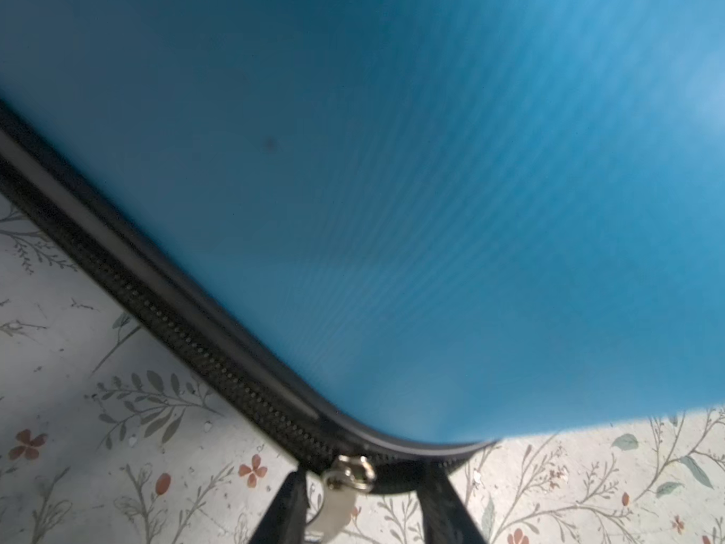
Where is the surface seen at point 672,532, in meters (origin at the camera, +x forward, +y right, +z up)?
(0.233, 0.208, -0.163)

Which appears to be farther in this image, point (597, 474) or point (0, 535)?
point (597, 474)

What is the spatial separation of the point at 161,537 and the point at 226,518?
0.026 meters

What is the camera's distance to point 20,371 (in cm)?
15.6

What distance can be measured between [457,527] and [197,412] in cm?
14.4

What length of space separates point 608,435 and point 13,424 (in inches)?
13.30

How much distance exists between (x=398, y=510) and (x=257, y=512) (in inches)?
2.82

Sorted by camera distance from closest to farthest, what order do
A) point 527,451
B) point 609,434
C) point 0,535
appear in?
point 0,535, point 527,451, point 609,434

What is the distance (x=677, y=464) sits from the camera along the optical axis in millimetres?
257

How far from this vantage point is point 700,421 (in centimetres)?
28.2

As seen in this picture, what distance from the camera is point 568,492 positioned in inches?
8.66

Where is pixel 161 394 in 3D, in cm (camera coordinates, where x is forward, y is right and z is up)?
(17.0, -9.6, -5.5)

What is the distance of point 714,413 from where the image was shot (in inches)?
11.43

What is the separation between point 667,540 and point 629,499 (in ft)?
0.111

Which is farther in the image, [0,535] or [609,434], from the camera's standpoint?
[609,434]

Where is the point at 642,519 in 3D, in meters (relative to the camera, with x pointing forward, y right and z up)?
(0.230, 0.184, -0.153)

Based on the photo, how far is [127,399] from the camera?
6.49 inches

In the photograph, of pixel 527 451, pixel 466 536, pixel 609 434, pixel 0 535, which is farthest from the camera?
pixel 609 434

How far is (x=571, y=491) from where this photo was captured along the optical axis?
0.221 m

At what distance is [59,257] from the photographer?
0.179 m

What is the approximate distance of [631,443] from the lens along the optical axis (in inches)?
9.89

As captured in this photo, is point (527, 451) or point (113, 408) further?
point (527, 451)

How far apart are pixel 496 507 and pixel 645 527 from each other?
11.5 cm
